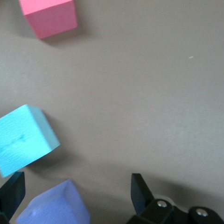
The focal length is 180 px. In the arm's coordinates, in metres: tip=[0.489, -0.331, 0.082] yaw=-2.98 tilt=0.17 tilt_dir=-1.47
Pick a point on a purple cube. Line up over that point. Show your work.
Purple cube: at (55, 208)
Spot straight below the gripper: (82, 163)
Gap right in the image: about -0.027 m
Gap up in the image: about -0.035 m
Image right, in the arm's axes = (cos(yaw), sin(yaw)) = (cos(-2.98), sin(-2.98)) = (-0.987, -0.161)
Image up, in the arm's axes = (-sin(yaw), cos(yaw)) = (0.161, -0.987)
Move = gap right * image right + gap up * image up = -0.027 * (-0.987, -0.161) + (-0.035) * (0.161, -0.987) = (0.021, 0.039) m
Target = tip + move = (0.489, -0.331) + (0.021, 0.039) = (0.510, -0.292) m
Distance to move = sqrt(0.021^2 + 0.039^2) = 0.044 m
Lined up to begin with (within 0.02 m)? 0.044 >= 0.02, so no
